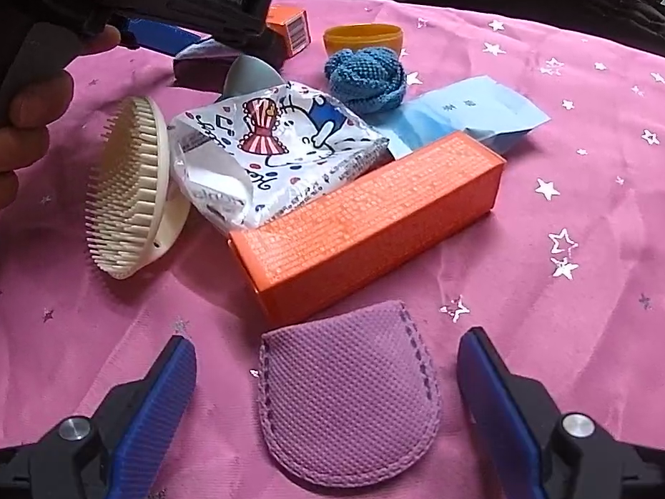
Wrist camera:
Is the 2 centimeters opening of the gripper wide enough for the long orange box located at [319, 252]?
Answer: No
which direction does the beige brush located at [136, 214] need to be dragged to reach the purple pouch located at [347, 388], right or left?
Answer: Right
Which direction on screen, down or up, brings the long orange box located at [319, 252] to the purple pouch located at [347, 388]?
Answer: Down
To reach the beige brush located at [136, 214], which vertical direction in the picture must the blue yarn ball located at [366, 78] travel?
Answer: Down
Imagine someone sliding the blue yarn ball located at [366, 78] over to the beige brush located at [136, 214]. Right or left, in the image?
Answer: Left
